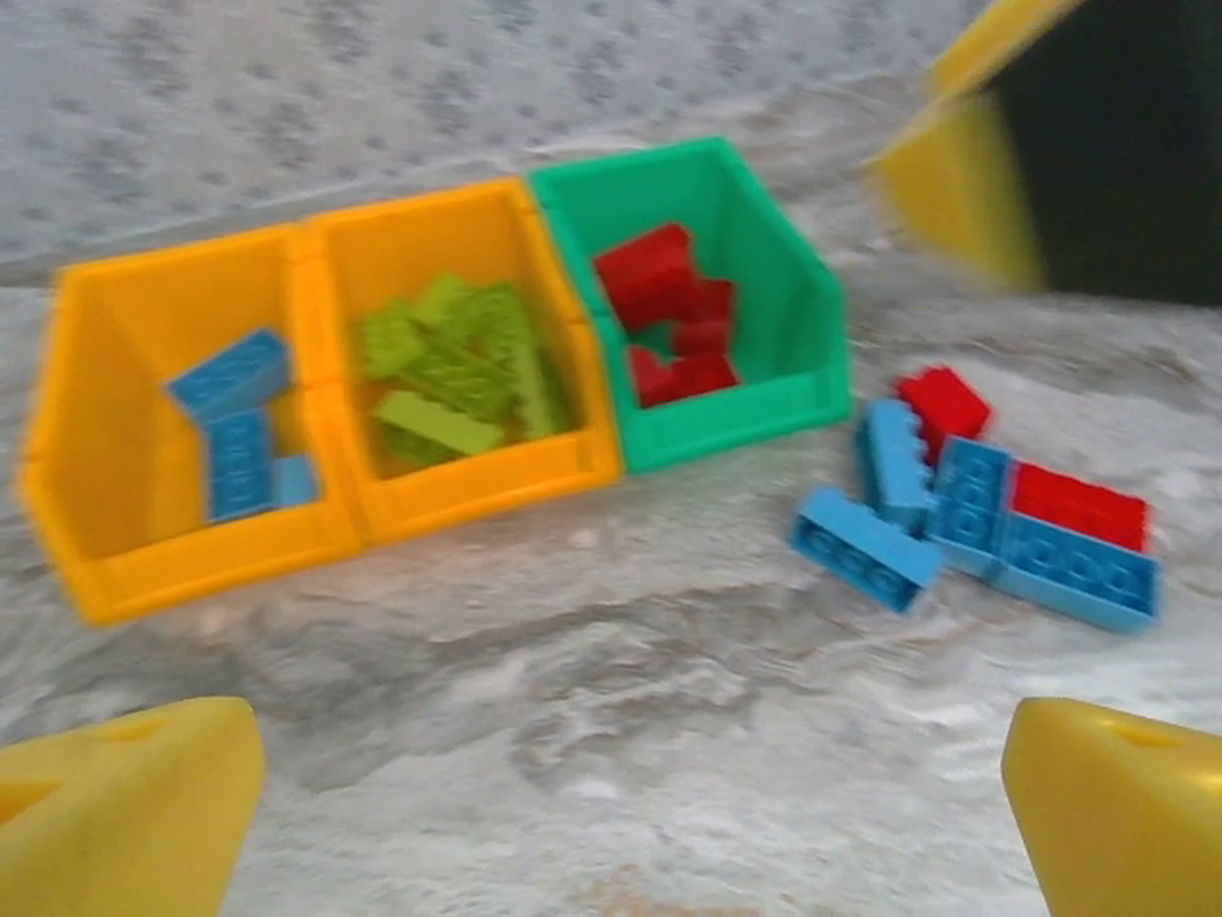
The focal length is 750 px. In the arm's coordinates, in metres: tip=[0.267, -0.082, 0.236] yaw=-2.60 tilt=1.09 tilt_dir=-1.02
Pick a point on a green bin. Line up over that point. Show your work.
Green bin: at (764, 411)
Going straight down, the gripper lands: below the image
Gap right in the image ≈ 0.063 m
Gap up in the image ≈ 0.211 m
Image right, in the arm's axes = (cos(yaw), sin(yaw)) = (cos(-2.60), sin(-2.60)) = (-0.857, -0.516)
Image up, in the arm's axes = (-sin(yaw), cos(yaw)) = (0.516, -0.857)
Move = gap right * image right + gap up * image up = 0.063 * (-0.857, -0.516) + 0.211 * (0.516, -0.857) = (0.055, -0.213) m
New position = tip + move = (0.267, -0.082) + (0.055, -0.213) = (0.322, -0.295) m
Length of the move = sqrt(0.055^2 + (-0.213)^2) = 0.220 m
Already lined up (within 0.02 m)? 0.220 >= 0.02, so no
